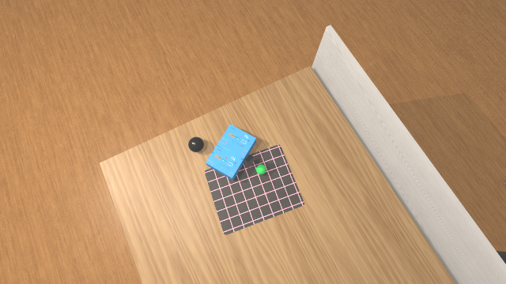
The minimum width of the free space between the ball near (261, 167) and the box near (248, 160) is 2.3 cm.
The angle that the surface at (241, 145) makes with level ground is 0°.
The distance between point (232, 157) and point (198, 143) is 15.3 cm.
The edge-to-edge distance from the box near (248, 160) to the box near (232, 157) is 1.2 cm.
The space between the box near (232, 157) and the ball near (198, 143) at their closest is 5.1 cm.
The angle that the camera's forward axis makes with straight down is 18°.
